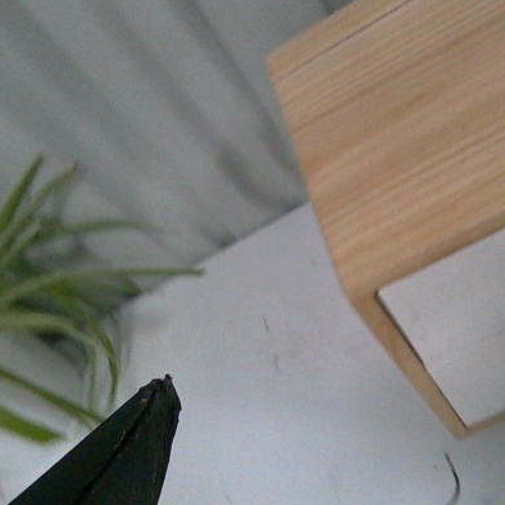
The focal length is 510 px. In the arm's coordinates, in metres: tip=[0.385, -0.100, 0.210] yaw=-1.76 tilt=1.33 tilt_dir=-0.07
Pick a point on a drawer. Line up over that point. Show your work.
Drawer: pixel (487, 319)
Where the gripper would land: (455, 501)
Error right in the image: about 0.021 m
Error up in the image: about 0.107 m
Image right, in the arm's axes = (cos(yaw), sin(yaw)) = (cos(-1.76), sin(-1.76)) = (-0.188, -0.982)
Image up, in the arm's axes = (-sin(yaw), cos(yaw)) = (0.982, -0.188)
Move = error right * image right + error up * image up = 0.021 * (-0.188, -0.982) + 0.107 * (0.982, -0.188) = (0.101, -0.041) m
Goal = tip + move = (0.385, -0.100) + (0.101, -0.041) = (0.486, -0.141) m
Distance to move = sqrt(0.101^2 + (-0.041)^2) = 0.109 m
Already lined up (within 0.02 m)? 0.109 >= 0.02, so no
